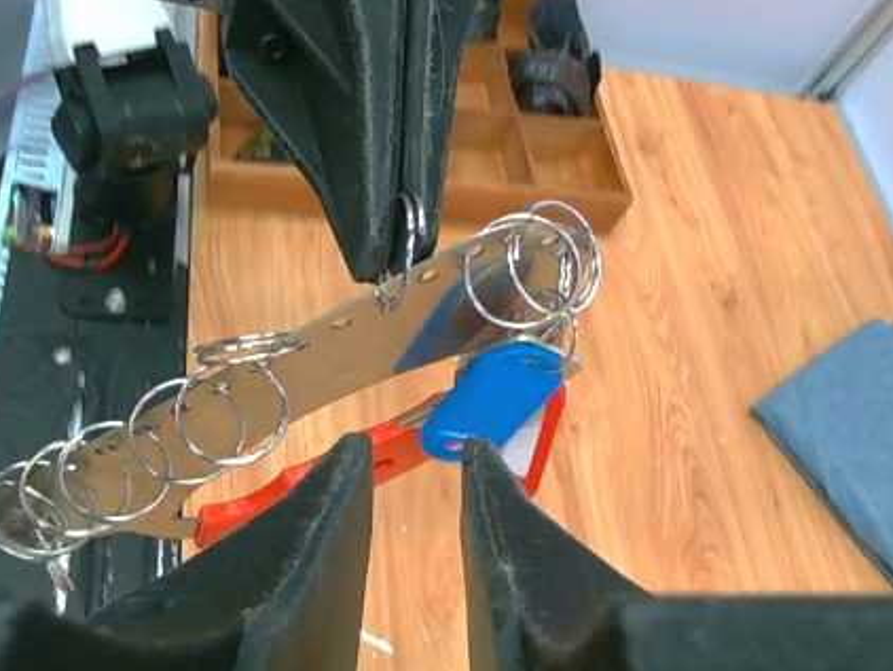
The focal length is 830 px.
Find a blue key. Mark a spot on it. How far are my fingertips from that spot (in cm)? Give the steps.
Where the fingertips would meet: at (414, 457), depth ≈ 14.9 cm
Blue key: at (506, 384), depth ≈ 17.5 cm
Forward = object depth − fingertip depth = 17.5 − 14.9 = 2.6 cm
Right of the fingertips ≈ 1.8 cm
Down from the fingertips ≈ -1.2 cm
Distance = √(forward² + right² + down²) = √(2.6² + 1.8² + (-1.2)²) = 3.4 cm
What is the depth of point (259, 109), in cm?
19.1
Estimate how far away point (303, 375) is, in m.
0.18
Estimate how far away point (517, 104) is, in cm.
72.3
